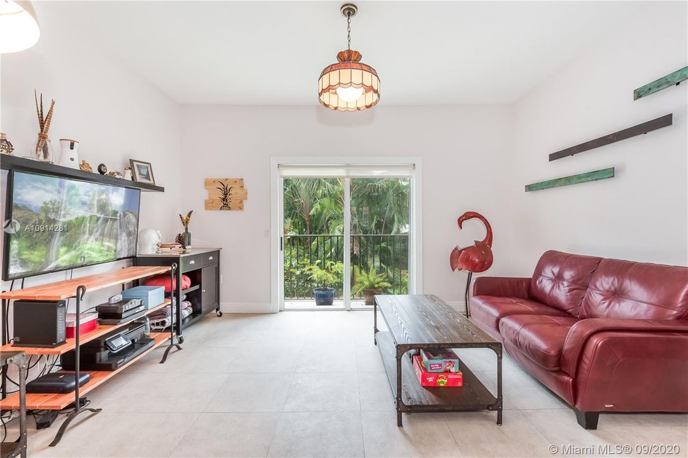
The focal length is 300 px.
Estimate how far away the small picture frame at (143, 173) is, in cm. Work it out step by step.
Edges: (130, 159), (154, 184)
Real size ≈ 35.5 cm
Size in pixels = √((154 − 130)² + (184 − 159)²) = 35 px
Distance from the camera = focal length × real size / size in pixels = 300 × 35.5 / 35 = 304.3 cm
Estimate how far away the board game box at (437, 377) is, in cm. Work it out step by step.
Edges: (412, 365), (463, 385)
Real size ≈ 34.5 cm
Size in pixels = √((463 − 412)² + (385 − 365)²) = 55 px
Distance from the camera = focal length × real size / size in pixels = 300 × 34.5 / 55 = 188.2 cm
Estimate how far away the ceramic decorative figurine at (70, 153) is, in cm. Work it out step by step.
Edges: (68, 138), (68, 167)
Real size ≈ 20.5 cm
Size in pixels = 167 − 138 = 29 px
Distance from the camera = focal length × real size / size in pixels = 300 × 20.5 / 29 = 212.1 cm
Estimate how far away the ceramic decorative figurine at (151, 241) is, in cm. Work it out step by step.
Edges: (149, 228), (149, 254)
Real size ≈ 25.6 cm
Size in pixels = 254 − 228 = 26 px
Distance from the camera = focal length × real size / size in pixels = 300 × 25.6 / 26 = 295.4 cm
